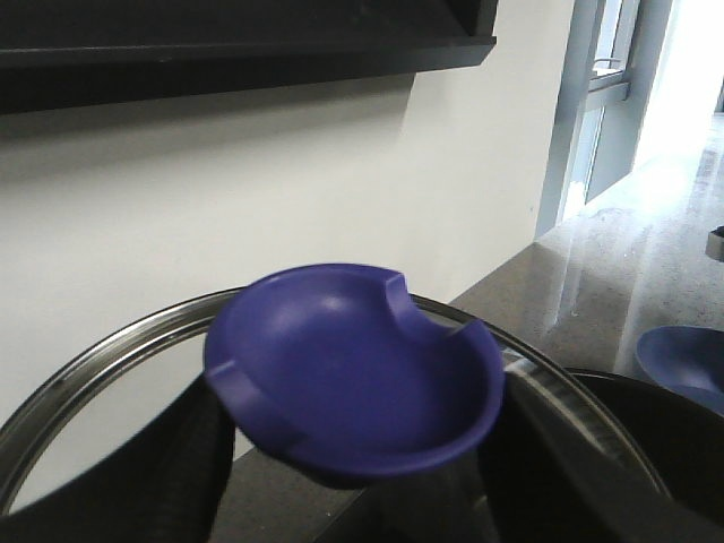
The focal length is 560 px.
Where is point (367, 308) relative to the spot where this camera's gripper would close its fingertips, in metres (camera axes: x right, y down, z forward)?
(0.001, -0.018, 0.020)

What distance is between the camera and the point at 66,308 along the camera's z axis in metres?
0.301

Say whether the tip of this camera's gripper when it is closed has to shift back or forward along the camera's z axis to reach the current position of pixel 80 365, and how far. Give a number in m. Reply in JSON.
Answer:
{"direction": "forward", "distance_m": 0.050}

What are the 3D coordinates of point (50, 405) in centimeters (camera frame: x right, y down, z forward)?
(-8.7, 4.3, 15.6)

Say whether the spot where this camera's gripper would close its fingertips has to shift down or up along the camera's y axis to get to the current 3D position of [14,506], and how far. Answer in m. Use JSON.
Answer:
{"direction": "down", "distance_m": 0.030}

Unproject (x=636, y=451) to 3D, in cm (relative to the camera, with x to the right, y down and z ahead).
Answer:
(7.7, 5.7, 15.8)

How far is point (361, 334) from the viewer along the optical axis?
0.429 feet

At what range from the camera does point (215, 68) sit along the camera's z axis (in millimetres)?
255

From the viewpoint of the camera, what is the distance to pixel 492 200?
0.712 m

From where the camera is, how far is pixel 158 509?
69mm

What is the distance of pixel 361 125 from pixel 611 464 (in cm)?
40.2

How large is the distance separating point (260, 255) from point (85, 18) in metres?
0.216

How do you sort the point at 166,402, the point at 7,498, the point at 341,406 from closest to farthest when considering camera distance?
the point at 341,406 < the point at 7,498 < the point at 166,402

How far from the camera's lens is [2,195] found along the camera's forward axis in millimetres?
261

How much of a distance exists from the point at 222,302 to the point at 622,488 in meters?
0.152

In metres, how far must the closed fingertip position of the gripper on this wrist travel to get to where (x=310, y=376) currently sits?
0.013

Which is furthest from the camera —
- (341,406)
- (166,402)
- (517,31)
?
(517,31)

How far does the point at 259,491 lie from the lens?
1.399 ft

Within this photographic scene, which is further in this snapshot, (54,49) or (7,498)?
(54,49)

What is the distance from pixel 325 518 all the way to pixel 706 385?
394mm

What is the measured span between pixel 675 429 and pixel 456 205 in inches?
13.19

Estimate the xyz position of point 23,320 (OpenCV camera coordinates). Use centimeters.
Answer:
(-17.2, 3.6, 28.5)

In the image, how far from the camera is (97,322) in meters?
0.318

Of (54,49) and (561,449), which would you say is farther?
(54,49)

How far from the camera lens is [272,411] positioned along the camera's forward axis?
0.100 m

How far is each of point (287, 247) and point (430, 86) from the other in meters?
0.215
